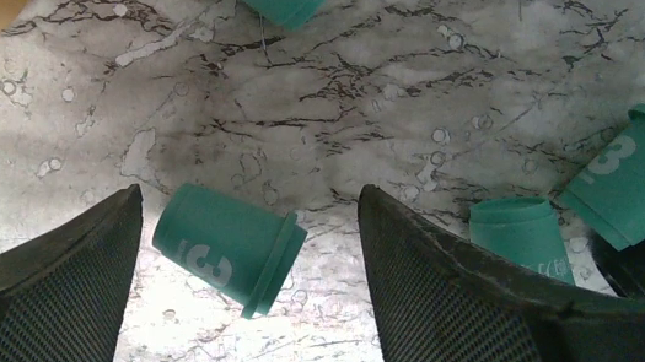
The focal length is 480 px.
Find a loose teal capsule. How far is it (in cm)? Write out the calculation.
Location: (230, 248)
Edges: (163, 211), (287, 274)
Apparent span = √((287 − 163)² + (274 − 211)²) = 139 px
True span ≈ 4.2 cm
Depth = focal length × true span / apparent span = 480 × 4.2 / 139 = 14.5 cm
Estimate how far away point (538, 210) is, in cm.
14.9
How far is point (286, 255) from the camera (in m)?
0.141
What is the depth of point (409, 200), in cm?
17.2
